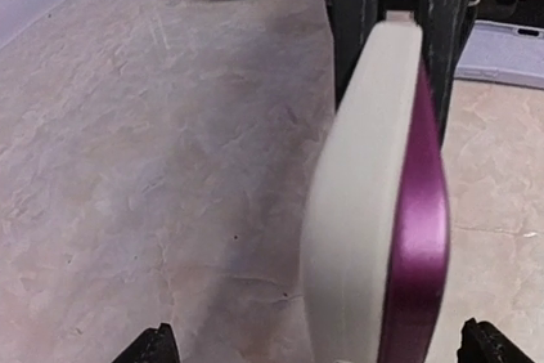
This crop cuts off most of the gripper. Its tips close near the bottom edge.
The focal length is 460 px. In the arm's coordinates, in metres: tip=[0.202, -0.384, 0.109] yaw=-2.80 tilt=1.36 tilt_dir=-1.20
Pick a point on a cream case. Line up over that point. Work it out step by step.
Cream case: at (351, 241)
Where the gripper would land: below the image
Gap right in the image ~ 0.011 m
Gap up in the image ~ -0.006 m (as if seen from straight overhead; perspective puts the point's pixel above the landing spot)
Image right, in the arm's axes = (cos(yaw), sin(yaw)) = (cos(-2.80), sin(-2.80)) = (-0.942, -0.335)
Image up, in the arm's axes = (-sin(yaw), cos(yaw)) = (0.335, -0.942)
Move = gap right * image right + gap up * image up = 0.011 * (-0.942, -0.335) + (-0.006) * (0.335, -0.942) = (-0.012, 0.002) m
Goal = tip + move = (0.202, -0.384) + (-0.012, 0.002) = (0.190, -0.382) m
Distance to move = sqrt((-0.012)**2 + 0.002**2) = 0.012 m
Already lined up (within 0.02 m)? 0.012 < 0.02, so yes
